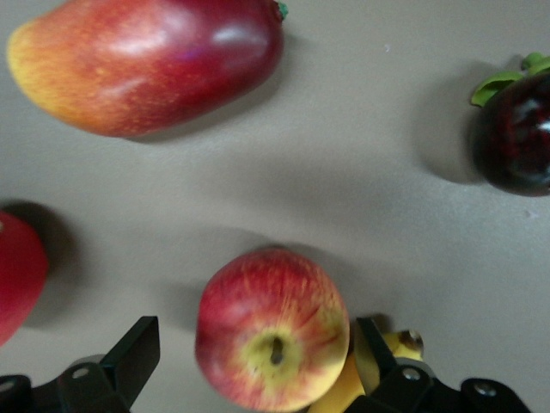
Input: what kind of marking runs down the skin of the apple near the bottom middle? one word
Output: streaks
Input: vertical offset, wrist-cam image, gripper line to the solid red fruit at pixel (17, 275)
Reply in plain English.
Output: Just 3.2 cm up.
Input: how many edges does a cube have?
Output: twelve edges
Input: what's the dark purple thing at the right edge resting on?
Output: the plain grey surface
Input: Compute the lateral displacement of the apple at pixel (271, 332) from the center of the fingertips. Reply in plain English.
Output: 0.8 cm right or so.
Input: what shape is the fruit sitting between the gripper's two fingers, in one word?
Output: round
